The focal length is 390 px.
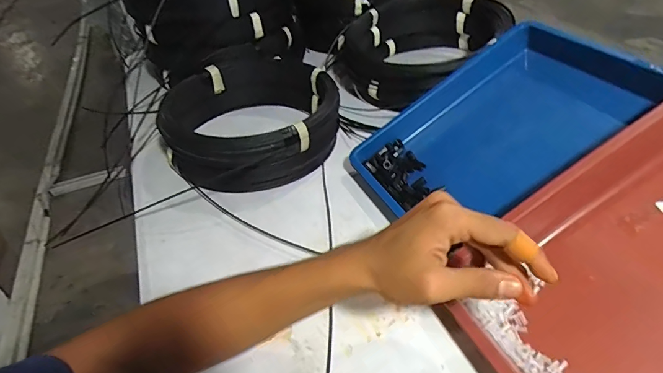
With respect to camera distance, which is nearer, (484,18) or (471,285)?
(471,285)

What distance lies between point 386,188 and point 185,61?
429 mm

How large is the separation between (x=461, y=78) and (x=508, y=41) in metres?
0.078

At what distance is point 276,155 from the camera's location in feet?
1.688

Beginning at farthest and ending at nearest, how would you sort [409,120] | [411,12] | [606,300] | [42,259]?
[42,259], [411,12], [409,120], [606,300]

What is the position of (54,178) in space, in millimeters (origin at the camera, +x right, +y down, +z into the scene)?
(-1196, -36, 1706)

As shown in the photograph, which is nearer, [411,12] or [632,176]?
[632,176]

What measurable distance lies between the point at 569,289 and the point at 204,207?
1.401ft

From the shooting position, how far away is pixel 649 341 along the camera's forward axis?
32.4 centimetres

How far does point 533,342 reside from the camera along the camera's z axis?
1.163 feet

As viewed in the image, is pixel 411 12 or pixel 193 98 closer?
pixel 193 98

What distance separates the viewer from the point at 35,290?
1317 mm

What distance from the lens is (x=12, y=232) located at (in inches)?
64.39

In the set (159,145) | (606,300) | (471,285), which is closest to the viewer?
(471,285)

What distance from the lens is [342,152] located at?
0.612 metres

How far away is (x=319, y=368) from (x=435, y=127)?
1.181 ft

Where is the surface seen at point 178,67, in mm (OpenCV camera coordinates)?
(-267, -208, 689)

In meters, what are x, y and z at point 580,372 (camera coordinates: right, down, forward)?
(0.208, 0.156, 0.330)

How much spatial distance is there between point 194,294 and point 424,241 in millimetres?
188

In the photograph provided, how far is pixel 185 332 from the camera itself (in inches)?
11.57

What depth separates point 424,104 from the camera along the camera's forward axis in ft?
1.809

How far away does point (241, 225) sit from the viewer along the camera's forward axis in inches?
19.74

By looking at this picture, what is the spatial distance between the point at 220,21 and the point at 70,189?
57.33 inches
